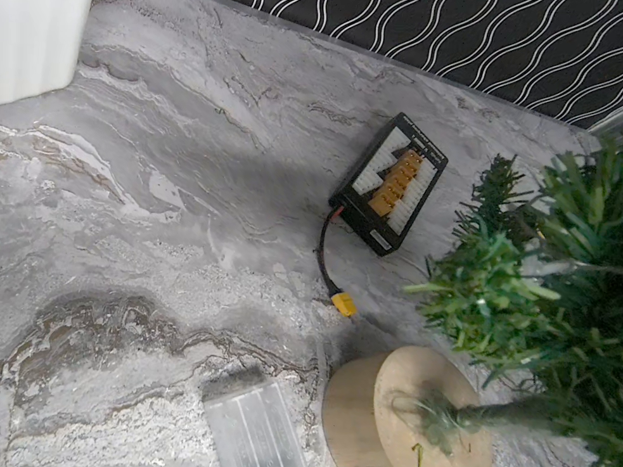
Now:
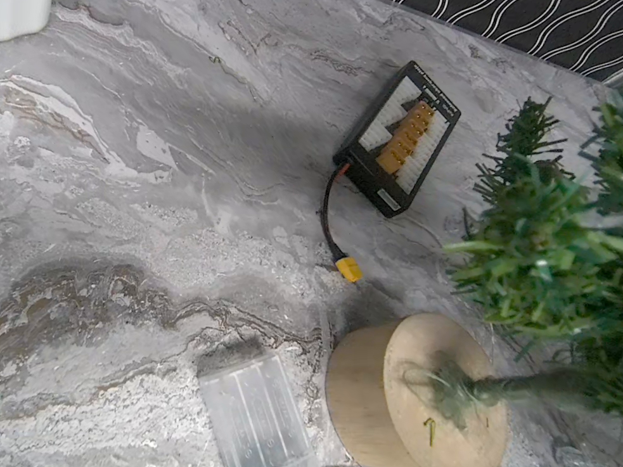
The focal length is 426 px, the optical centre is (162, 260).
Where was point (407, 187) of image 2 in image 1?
[398, 228]
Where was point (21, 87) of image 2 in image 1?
[47, 136]
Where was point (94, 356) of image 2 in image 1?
[108, 379]
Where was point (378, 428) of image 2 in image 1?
[369, 452]
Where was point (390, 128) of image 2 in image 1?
[381, 174]
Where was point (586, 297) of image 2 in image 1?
[530, 331]
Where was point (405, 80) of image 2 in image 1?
[395, 130]
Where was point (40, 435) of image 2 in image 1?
[59, 451]
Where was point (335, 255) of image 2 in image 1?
[331, 290]
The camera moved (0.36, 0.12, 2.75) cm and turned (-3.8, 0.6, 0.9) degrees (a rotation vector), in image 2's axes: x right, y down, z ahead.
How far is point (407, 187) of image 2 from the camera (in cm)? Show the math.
In image 1: (398, 228)
Lens distortion: small
With the camera's turn undone = (398, 228) rotated by (3.8, -0.6, -0.9) degrees = (393, 196)
Parallax in x = 393 - 407 = -14 px
Pixels from centre = 393 - 162 = 231 px
Depth = (focal length * move right - pixels from centre * move ahead) / parallax = (426 * 0.36 - 231 * 2.75) / (-14) = (153.36 - 635.25) / (-14) = -481.89 / (-14) = 34.4 cm
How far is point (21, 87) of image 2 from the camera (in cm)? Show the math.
In image 1: (47, 136)
Lens distortion: small, but non-square pixels can throw off triangulation
Depth: about 28.0 cm
